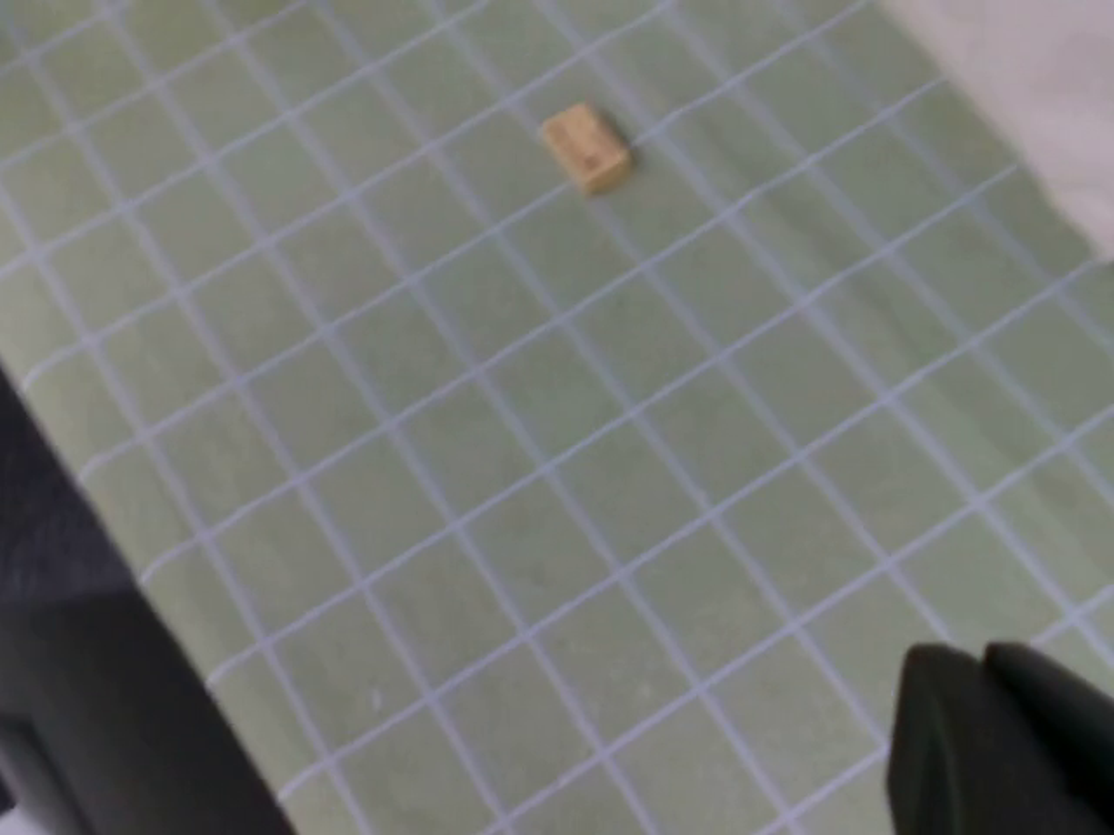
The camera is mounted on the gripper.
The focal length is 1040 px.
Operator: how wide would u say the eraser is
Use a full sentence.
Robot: Edge to edge, the eraser spans 28 mm.
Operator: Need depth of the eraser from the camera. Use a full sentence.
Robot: Measured from the camera, the eraser is 423 mm away.
